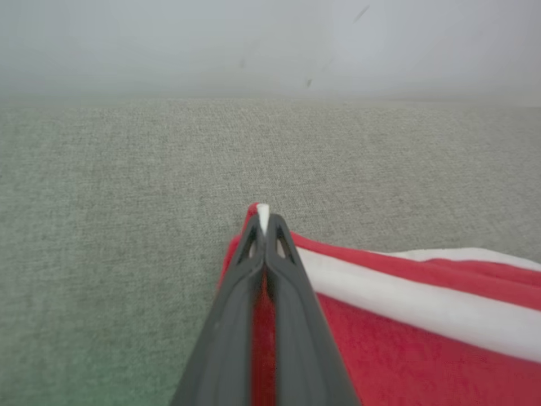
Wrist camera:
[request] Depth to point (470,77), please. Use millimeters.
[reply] 360 millimeters
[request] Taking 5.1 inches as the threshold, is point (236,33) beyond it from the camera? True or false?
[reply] true
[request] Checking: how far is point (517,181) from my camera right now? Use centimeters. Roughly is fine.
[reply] 19 centimeters
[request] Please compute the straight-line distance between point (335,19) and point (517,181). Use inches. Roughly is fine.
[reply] 8 inches
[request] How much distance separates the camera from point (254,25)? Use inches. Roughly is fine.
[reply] 9 inches
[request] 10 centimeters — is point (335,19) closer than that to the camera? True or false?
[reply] false
